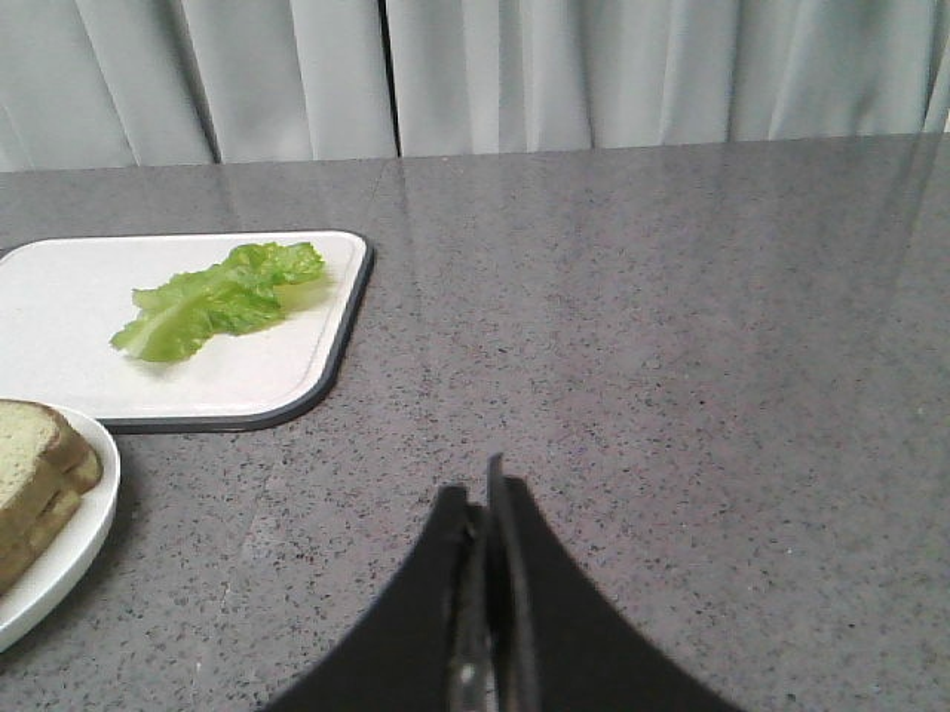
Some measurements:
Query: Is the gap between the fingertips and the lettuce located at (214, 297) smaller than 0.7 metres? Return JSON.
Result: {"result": true}
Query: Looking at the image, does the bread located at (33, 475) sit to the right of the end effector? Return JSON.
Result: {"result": false}
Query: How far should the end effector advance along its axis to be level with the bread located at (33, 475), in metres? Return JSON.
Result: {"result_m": 0.198}
